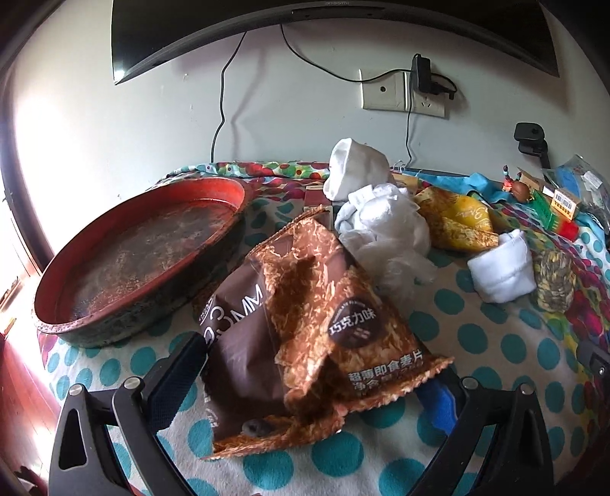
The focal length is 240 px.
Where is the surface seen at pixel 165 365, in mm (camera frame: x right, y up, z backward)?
(-54, -41, -76)

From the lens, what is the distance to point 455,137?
1.149ft

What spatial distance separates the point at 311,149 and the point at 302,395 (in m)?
0.455

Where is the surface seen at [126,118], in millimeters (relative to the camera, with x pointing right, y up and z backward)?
(-476, 393, -412)

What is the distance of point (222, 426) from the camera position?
7.9 cm

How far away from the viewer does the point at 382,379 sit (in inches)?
2.80

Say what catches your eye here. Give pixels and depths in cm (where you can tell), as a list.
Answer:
- brown snack bag [305,336]: 8.6 cm
- red tray [95,305]
- dotted cloth [496,343]

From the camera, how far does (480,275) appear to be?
0.136 m

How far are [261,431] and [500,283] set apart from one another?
0.171m

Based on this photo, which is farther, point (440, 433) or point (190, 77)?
point (190, 77)

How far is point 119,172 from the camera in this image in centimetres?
52.1

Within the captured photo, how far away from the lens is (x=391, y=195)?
0.155 meters

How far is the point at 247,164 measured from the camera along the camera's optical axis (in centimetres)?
40.0

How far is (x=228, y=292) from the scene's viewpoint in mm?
115

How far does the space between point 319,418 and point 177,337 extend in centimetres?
11.9

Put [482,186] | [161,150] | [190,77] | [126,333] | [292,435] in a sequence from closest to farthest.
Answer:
[292,435]
[126,333]
[482,186]
[190,77]
[161,150]

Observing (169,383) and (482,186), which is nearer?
(169,383)

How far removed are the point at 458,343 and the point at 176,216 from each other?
368 millimetres
